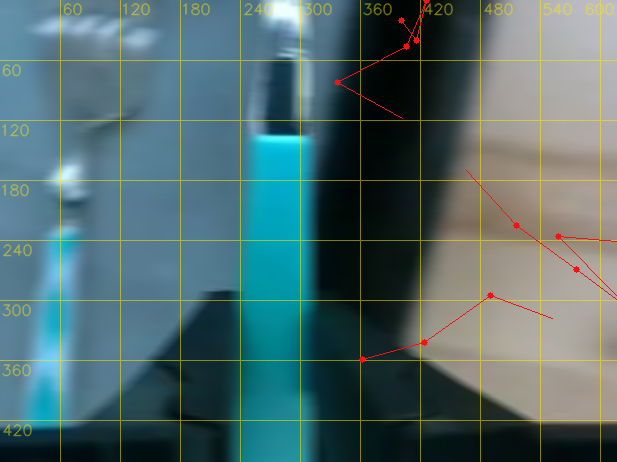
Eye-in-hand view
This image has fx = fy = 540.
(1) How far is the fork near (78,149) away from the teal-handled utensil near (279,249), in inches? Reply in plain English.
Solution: Around 3 inches, point to point.
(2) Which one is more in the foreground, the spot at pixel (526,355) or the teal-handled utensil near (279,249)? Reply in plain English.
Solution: The teal-handled utensil near (279,249) is nearer.
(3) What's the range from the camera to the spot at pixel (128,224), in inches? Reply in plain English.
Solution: Roughly 5 inches.
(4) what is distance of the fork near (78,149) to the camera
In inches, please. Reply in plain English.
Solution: The depth is 5 inches.
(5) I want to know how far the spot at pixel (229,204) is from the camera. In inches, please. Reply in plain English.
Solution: 5 inches, roughly.
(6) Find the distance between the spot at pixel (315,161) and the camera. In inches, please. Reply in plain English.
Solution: The depth is 5 inches.
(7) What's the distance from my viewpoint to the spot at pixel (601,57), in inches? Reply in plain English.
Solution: About 5 inches from the camera.
